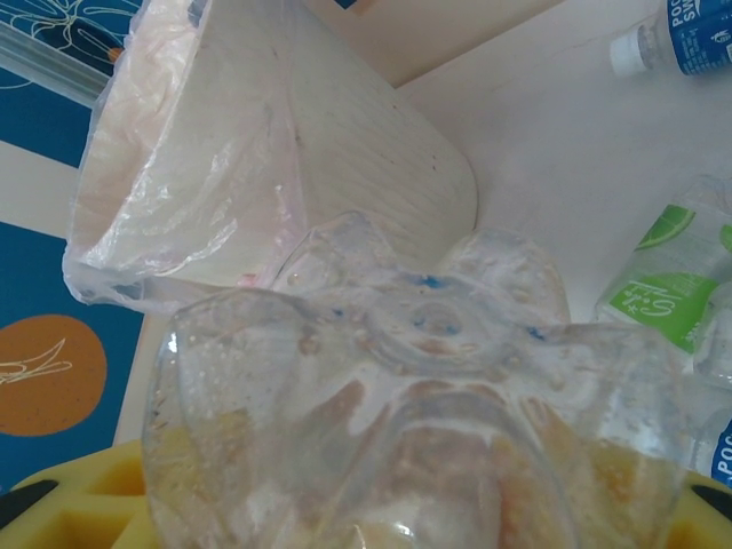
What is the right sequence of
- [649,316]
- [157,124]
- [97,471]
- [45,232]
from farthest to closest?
[45,232], [157,124], [649,316], [97,471]

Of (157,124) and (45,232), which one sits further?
(45,232)

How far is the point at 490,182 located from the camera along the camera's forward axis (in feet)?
1.47

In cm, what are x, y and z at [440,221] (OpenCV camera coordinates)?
(6.8, -4.7, 39.9)

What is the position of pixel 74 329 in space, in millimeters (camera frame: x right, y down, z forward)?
(-410, 79, 633)

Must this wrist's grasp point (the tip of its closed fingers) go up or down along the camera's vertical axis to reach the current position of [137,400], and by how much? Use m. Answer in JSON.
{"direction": "down", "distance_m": 0.160}

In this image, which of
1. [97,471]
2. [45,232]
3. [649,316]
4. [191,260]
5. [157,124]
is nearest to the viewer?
[97,471]

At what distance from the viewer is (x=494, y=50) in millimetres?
491

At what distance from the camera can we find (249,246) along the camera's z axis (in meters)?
0.30

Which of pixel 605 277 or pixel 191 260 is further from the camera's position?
pixel 605 277

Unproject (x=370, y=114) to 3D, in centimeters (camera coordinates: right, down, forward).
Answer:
(0.5, -11.6, 32.7)

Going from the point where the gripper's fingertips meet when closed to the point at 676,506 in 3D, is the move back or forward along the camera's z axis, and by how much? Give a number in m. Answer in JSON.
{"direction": "back", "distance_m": 0.036}

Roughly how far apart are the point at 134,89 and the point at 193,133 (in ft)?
0.83

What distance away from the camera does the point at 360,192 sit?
323mm

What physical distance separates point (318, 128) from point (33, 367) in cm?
55.8

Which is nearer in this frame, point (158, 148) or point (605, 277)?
point (158, 148)

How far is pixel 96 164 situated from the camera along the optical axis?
1.390 feet

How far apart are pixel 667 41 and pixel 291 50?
10.18 inches

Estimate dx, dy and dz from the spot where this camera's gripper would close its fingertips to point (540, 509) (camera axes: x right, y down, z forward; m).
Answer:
(0.023, -0.001, -0.032)

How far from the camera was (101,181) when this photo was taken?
1.377 feet

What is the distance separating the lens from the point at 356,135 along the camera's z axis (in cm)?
31.6

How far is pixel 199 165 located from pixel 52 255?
50.7cm

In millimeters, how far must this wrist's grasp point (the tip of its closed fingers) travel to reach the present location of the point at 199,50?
222

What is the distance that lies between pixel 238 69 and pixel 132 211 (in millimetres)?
99

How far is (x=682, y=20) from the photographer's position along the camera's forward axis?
29.5 centimetres

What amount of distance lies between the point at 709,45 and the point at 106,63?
703mm

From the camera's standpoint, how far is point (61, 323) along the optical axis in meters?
0.62
